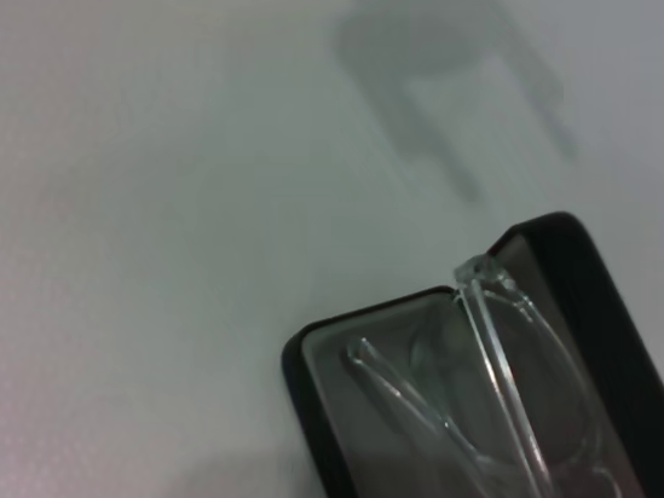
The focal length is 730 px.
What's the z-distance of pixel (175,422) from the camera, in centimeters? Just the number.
21
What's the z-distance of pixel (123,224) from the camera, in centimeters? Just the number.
23
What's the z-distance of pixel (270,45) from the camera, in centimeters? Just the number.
28
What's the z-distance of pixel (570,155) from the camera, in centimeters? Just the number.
34
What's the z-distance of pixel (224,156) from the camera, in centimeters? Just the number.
25
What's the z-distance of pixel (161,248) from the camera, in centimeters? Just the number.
23
